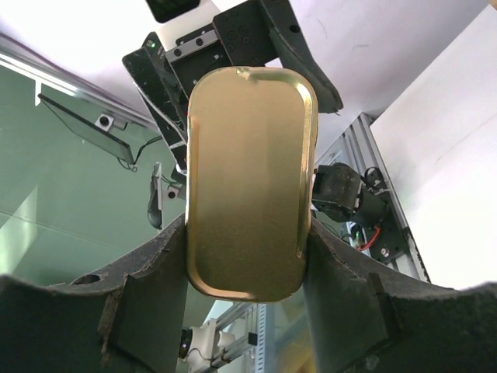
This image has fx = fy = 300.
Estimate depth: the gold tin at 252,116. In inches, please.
4.5
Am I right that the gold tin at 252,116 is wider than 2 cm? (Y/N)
Y
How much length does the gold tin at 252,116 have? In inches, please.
3.6
